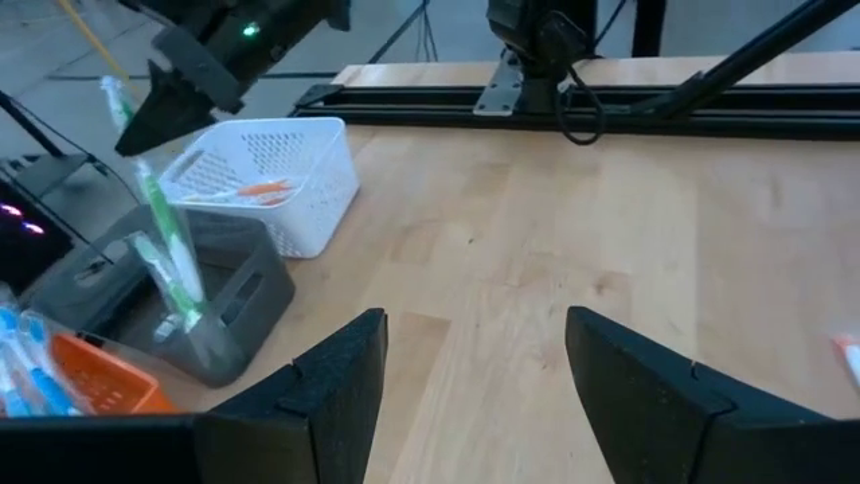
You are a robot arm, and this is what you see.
Q: pointing at the orange bin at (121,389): required horizontal and vertical move
[cm] Round it. Positive means right and up.
A: -29, -20
Q: Determine the axial distance between the fingertips and the orange bin. [cm] Round it.
A: 22
